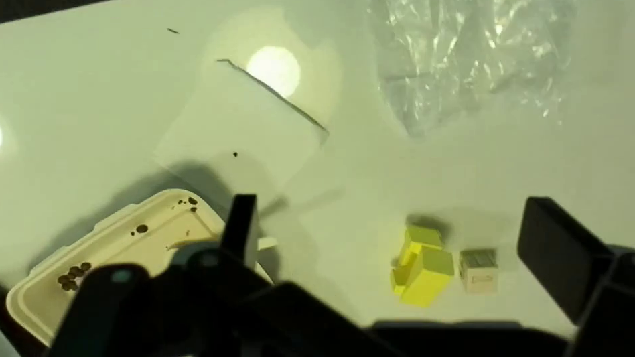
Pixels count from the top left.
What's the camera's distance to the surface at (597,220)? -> Roughly 19.3 inches
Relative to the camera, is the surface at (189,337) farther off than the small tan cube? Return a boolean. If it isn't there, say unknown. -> False
